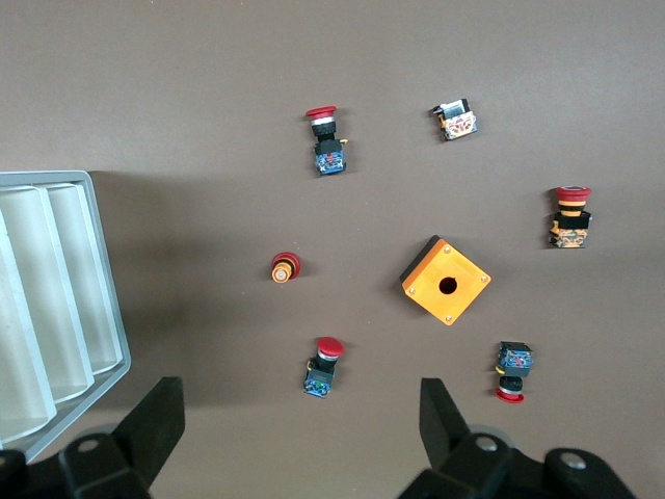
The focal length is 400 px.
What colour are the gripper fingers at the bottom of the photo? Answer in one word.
Black

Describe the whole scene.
Several small electrical-looking parts, most of them with round red caps, are scattered over a plain flat surface along with a box that has a round hole in its face. A divided tray sits at the left, and two dark gripper fingers reach in from the bottom edge.

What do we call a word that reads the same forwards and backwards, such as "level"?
A word that reads the same in both directions is called a palindrome.

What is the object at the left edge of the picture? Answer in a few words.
A tray with several compartments

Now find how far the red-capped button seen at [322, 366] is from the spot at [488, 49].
Somewhere around 45.2 cm.

